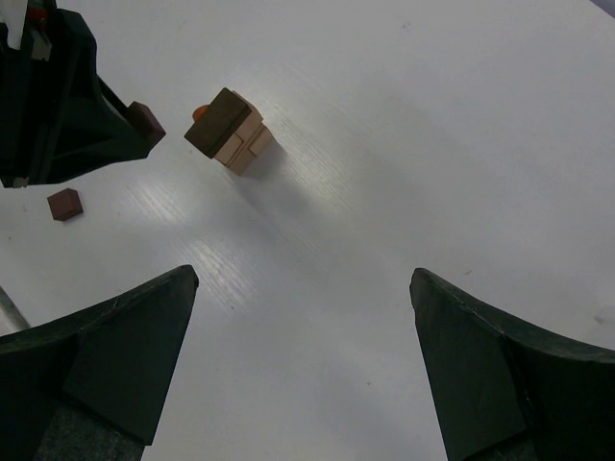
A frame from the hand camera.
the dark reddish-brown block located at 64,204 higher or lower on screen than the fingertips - Higher.
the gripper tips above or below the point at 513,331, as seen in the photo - Above.
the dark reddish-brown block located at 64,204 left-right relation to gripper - Left.
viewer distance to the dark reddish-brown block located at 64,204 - 440 mm.
